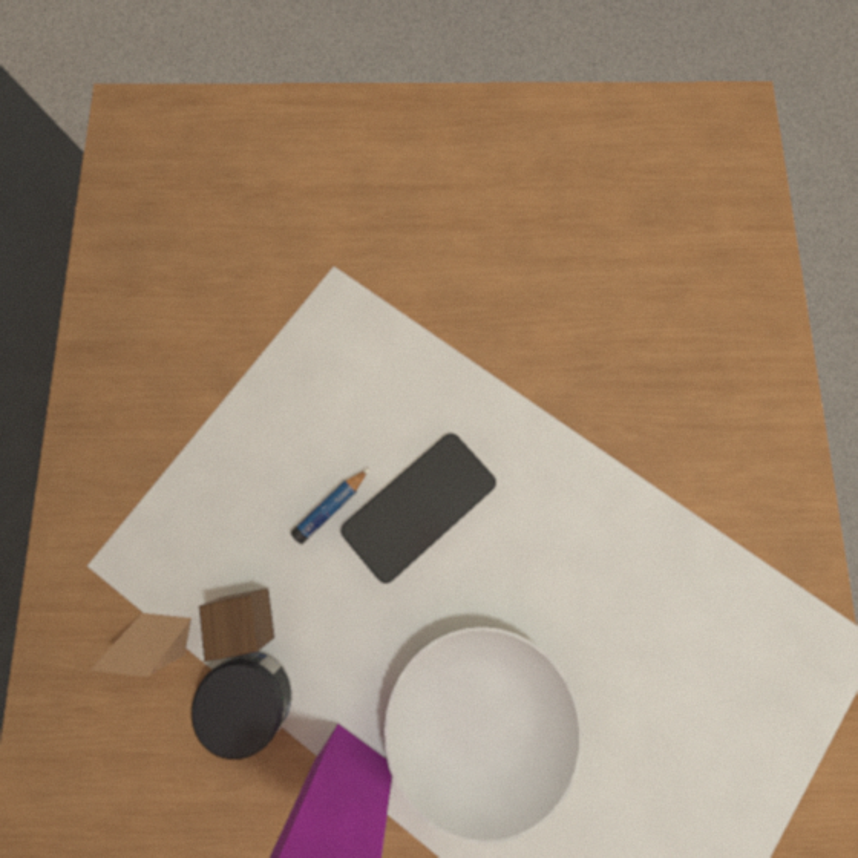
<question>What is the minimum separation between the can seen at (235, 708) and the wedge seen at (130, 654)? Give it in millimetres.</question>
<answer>34 mm</answer>
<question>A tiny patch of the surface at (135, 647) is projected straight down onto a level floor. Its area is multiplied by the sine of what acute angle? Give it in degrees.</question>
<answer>29 degrees</answer>
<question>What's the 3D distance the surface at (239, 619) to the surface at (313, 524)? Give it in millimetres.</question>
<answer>106 mm</answer>
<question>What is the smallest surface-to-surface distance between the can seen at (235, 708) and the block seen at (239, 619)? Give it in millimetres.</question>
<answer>6 mm</answer>
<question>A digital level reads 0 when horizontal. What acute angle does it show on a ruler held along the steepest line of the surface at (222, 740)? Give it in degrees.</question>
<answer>0 degrees</answer>
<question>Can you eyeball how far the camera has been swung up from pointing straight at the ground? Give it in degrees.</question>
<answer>10 degrees</answer>
